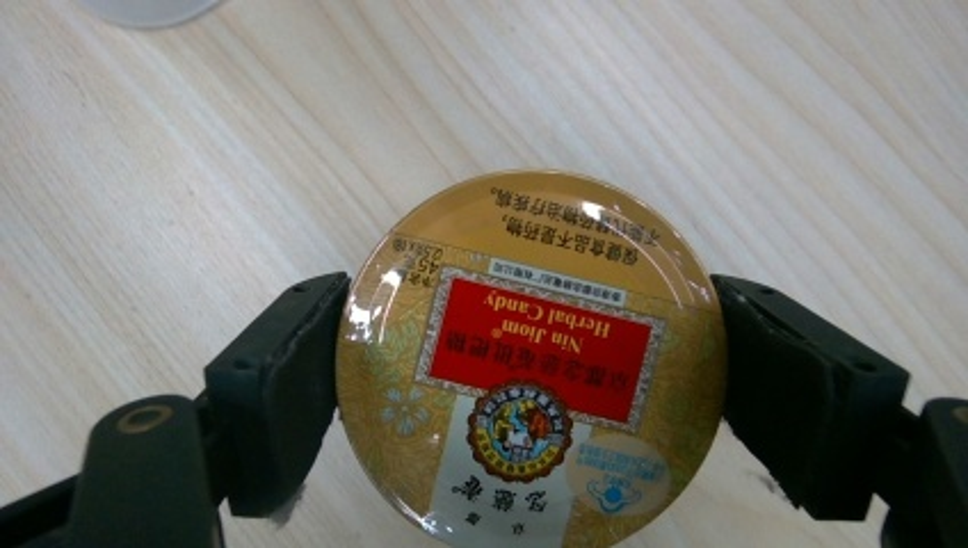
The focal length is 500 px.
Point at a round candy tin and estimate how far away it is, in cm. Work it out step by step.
Pixel: (533, 348)
Edges: (339, 358), (724, 358)
Size in the image = 724 − 339 = 385 px
Actual size ≈ 6.1 cm
Distance = focal length × actual size ÷ size in the image = 500 × 6.1 ÷ 385 = 7.9 cm
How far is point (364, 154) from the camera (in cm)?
14.5
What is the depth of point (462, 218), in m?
0.08
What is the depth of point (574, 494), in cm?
7.8
